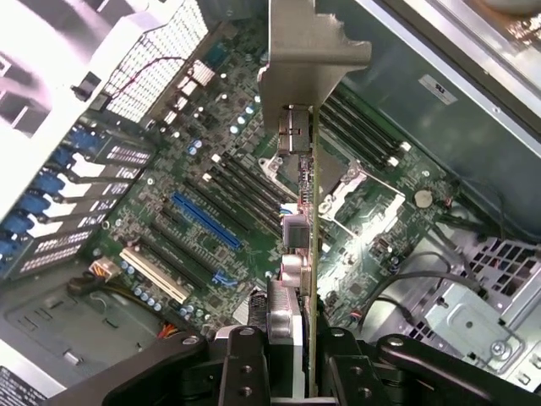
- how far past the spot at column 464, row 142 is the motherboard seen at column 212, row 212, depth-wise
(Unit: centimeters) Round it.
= 8
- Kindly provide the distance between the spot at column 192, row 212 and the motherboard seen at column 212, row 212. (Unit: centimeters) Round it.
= 2
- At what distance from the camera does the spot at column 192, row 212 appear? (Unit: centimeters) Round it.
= 35
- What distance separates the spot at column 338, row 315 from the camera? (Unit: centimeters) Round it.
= 37
